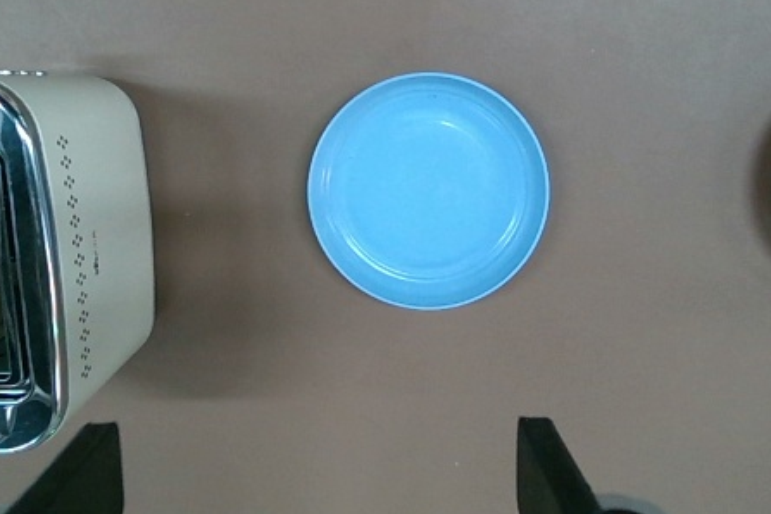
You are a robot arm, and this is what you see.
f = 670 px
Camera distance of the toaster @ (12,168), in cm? 40.3 cm
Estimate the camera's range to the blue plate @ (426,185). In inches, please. 22.3 in
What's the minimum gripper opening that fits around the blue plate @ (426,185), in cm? 19.9 cm
